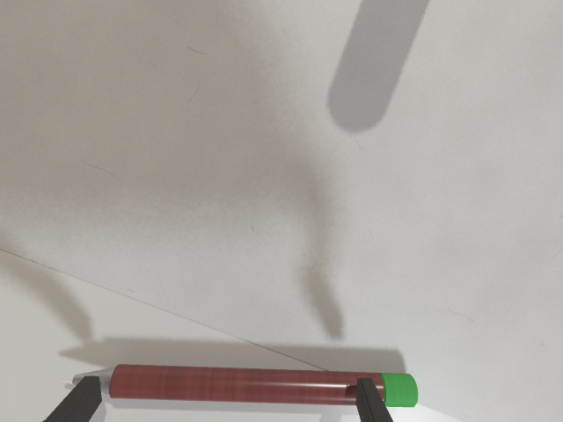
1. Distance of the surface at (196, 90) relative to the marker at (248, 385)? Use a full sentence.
The segment joining the marker at (248, 385) and the surface at (196, 90) has a length of 11.0 cm.
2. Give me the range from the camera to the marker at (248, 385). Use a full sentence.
Measured from the camera, the marker at (248, 385) is 13.2 cm away.
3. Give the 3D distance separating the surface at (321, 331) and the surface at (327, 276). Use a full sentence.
Measured in 3D, the distance from the surface at (321, 331) to the surface at (327, 276) is 2.4 cm.
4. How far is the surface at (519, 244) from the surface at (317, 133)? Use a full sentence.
The Euclidean distance from the surface at (519, 244) to the surface at (317, 133) measures 9.0 cm.
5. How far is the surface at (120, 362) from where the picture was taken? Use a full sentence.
Relative to the camera, the surface at (120, 362) sits at a depth of 14.2 cm.
